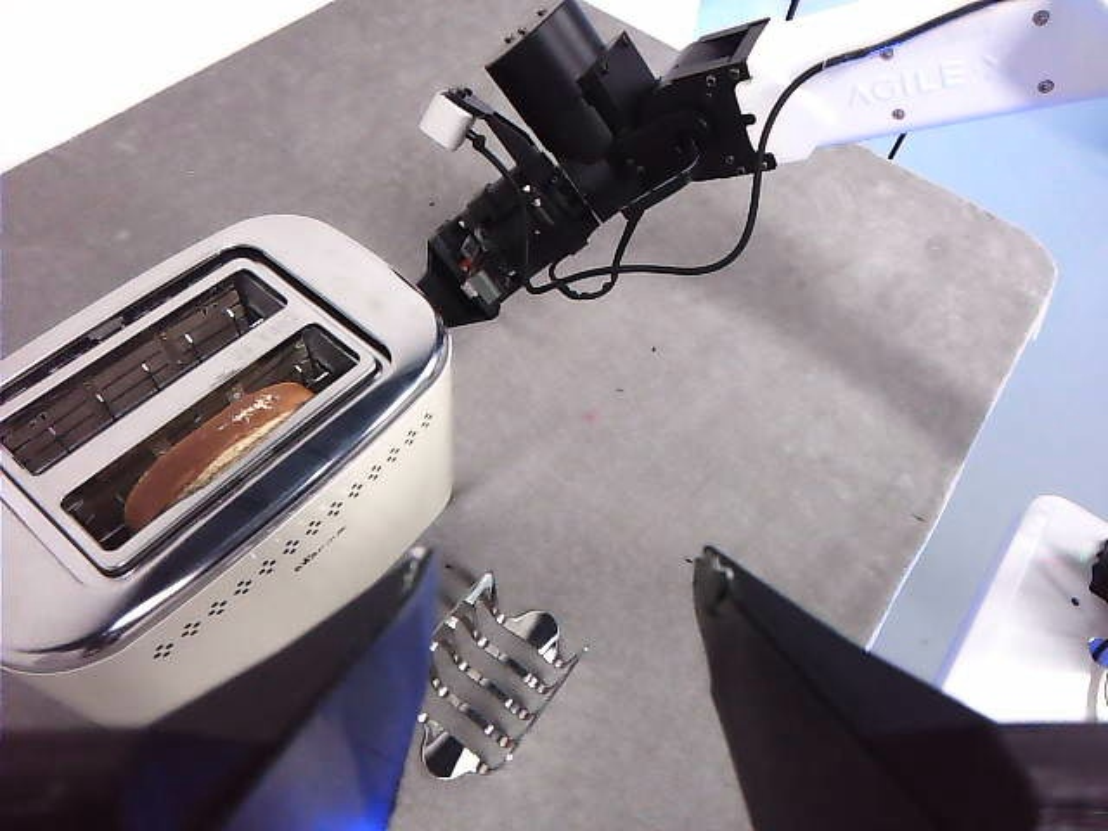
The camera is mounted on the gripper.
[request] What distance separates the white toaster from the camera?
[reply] 0.317 m, roughly.
